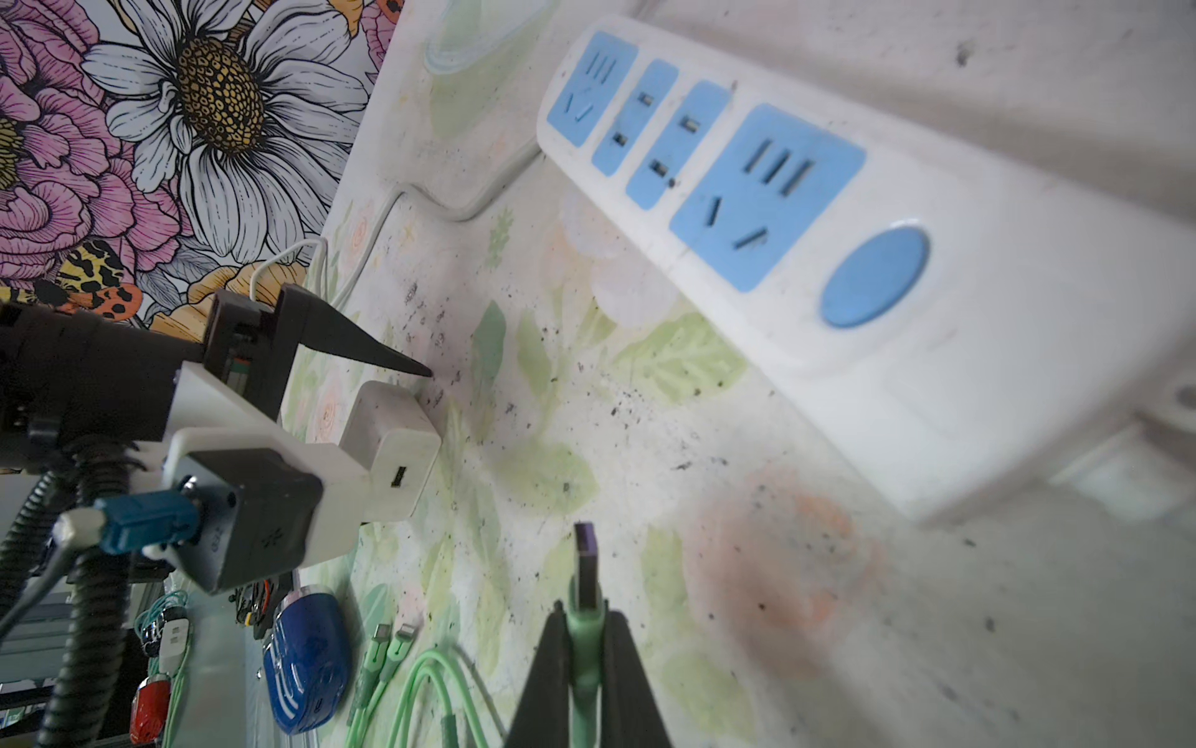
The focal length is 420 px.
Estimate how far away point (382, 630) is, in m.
0.231
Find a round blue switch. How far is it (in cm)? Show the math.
Location: (878, 273)
Edge pixels: (851, 253), (898, 300)
Span in pixels = √((898 - 851)² + (300 - 253)²) = 66 px
True span ≈ 1.3 cm
Depth = focal length · true span / span in pixels = 420 · 1.3 / 66 = 8.3 cm
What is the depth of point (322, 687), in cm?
23.9
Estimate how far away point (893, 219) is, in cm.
8.2
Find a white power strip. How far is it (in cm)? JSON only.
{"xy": [965, 341], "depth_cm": 7.2}
